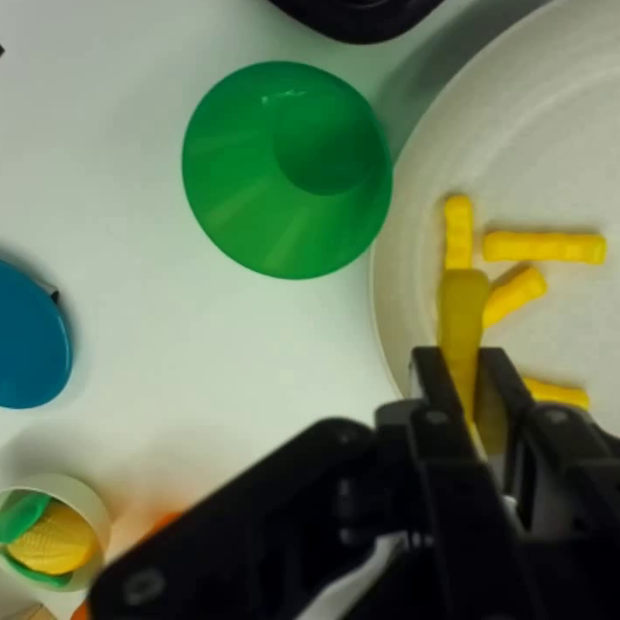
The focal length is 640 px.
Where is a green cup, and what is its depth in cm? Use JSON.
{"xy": [286, 165], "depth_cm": 30.3}
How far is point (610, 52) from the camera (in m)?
0.256
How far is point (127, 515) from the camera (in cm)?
41.6
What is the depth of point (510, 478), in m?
0.137
